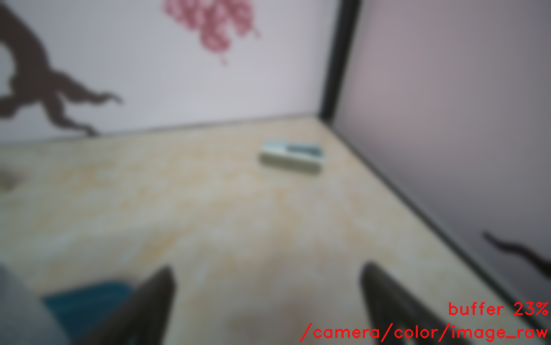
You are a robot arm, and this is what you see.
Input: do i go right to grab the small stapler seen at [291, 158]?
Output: Yes.
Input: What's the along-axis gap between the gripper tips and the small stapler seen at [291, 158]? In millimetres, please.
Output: 223 mm.
